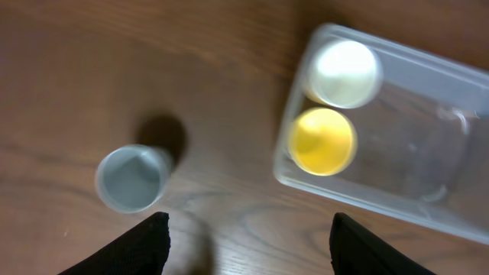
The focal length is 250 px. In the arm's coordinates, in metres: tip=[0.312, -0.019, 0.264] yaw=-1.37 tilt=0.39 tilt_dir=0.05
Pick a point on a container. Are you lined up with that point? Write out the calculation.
Container: pixel (415, 176)
Where the gripper would land: (233, 147)
Error right in the picture ≈ 0.284 m
Error up in the picture ≈ -0.044 m
Picture right, in the arm's axes = (cos(yaw), sin(yaw)) = (cos(-1.37), sin(-1.37)) = (0.199, -0.980)
Picture up, in the arm's axes = (-sin(yaw), cos(yaw)) = (0.980, 0.199)
Move = error right * picture right + error up * picture up = 0.284 * (0.199, -0.980) + (-0.044) * (0.980, 0.199) = (0.013, -0.287) m
Target = tip + move = (0.312, -0.019) + (0.013, -0.287) = (0.325, -0.306) m
Length of the move = sqrt(0.013^2 + (-0.287)^2) = 0.287 m
Lined up (within 0.02 m)? 0.287 >= 0.02, so no
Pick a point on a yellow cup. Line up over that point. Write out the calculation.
Yellow cup: pixel (323, 134)
Where the gripper would land: (233, 147)
Error right in the picture ≈ 0.112 m
Error up in the picture ≈ 0.024 m
Picture right, in the arm's axes = (cos(yaw), sin(yaw)) = (cos(-1.37), sin(-1.37)) = (0.199, -0.980)
Picture up, in the arm's axes = (-sin(yaw), cos(yaw)) = (0.980, 0.199)
Move = error right * picture right + error up * picture up = 0.112 * (0.199, -0.980) + 0.024 * (0.980, 0.199) = (0.046, -0.105) m
Target = tip + move = (0.312, -0.019) + (0.046, -0.105) = (0.358, -0.124) m
Length of the move = sqrt(0.046^2 + (-0.105)^2) = 0.115 m
Already lined up (within 0.02 m)? 0.115 >= 0.02, so no
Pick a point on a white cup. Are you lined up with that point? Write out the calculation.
White cup: pixel (345, 69)
Where the gripper would land: (233, 147)
Error right in the picture ≈ 0.124 m
Error up in the picture ≈ 0.099 m
Picture right, in the arm's axes = (cos(yaw), sin(yaw)) = (cos(-1.37), sin(-1.37)) = (0.199, -0.980)
Picture up, in the arm's axes = (-sin(yaw), cos(yaw)) = (0.980, 0.199)
Move = error right * picture right + error up * picture up = 0.124 * (0.199, -0.980) + 0.099 * (0.980, 0.199) = (0.122, -0.102) m
Target = tip + move = (0.312, -0.019) + (0.122, -0.102) = (0.434, -0.121) m
Length of the move = sqrt(0.122^2 + (-0.102)^2) = 0.159 m
Lined up (within 0.02 m)? 0.159 >= 0.02, so no
